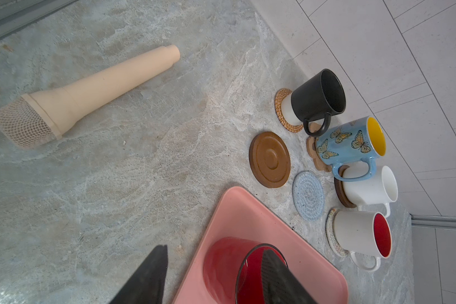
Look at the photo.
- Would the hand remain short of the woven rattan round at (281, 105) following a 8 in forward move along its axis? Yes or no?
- yes
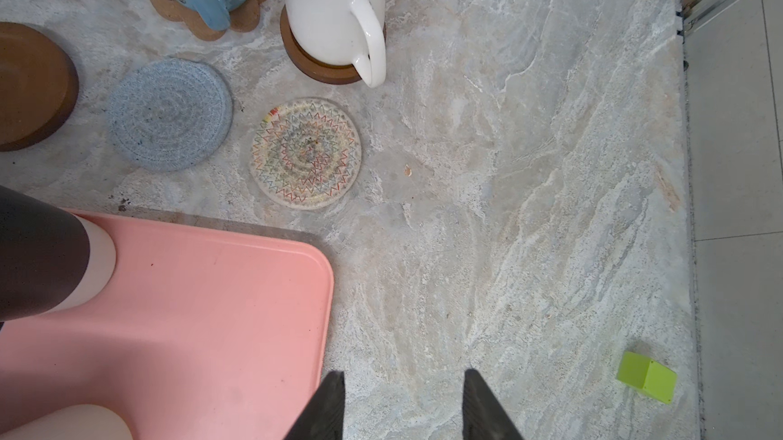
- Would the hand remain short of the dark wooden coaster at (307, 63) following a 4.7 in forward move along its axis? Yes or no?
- yes
